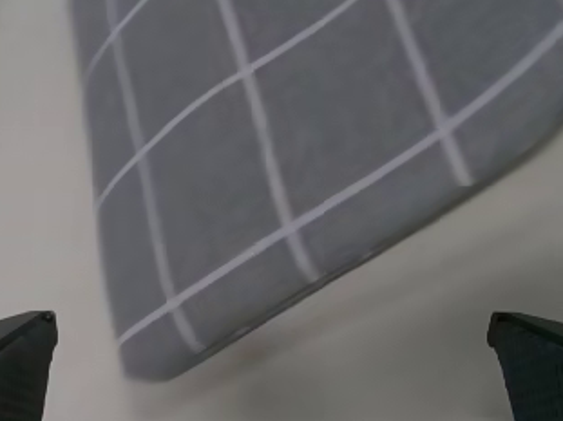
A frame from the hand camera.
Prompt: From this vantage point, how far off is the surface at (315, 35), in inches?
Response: 5.8 in

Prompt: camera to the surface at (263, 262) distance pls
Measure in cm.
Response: 13.7 cm

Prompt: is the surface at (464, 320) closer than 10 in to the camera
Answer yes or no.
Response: Yes

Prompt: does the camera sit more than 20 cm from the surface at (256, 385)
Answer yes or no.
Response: No

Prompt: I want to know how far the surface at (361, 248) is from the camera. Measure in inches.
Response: 5.0 in

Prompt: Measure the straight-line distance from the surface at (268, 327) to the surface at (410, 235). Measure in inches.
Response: 1.4 in

